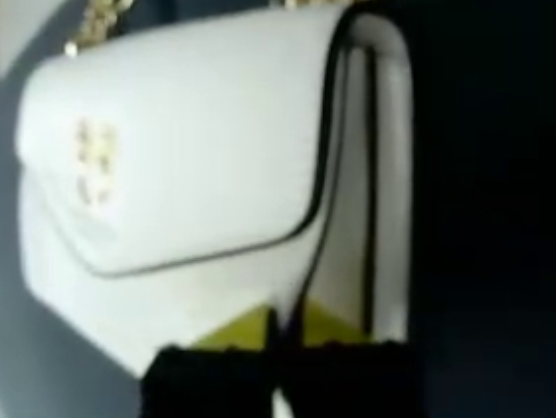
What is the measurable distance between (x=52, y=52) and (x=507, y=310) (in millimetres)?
325

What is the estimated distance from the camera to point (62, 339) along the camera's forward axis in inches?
14.66

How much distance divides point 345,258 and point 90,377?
1.084 feet

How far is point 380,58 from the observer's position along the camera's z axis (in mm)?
120

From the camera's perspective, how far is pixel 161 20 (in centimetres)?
19.2

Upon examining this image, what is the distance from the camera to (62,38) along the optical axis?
0.258 meters

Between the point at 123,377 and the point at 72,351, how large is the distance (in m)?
0.099

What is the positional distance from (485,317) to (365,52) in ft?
0.322

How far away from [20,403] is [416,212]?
0.875m

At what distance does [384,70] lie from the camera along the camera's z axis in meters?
0.120

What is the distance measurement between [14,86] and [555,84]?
1.355 feet

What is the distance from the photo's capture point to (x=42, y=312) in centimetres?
39.3

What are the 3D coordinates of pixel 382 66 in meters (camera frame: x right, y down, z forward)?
(0.032, -0.043, 0.120)

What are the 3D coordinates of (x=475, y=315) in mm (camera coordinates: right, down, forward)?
(68, 39, 133)

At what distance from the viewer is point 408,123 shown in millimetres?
122

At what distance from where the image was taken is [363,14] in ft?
0.346

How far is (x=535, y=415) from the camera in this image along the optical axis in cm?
12.4

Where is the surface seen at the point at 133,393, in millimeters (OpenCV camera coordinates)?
(-111, 148, 297)
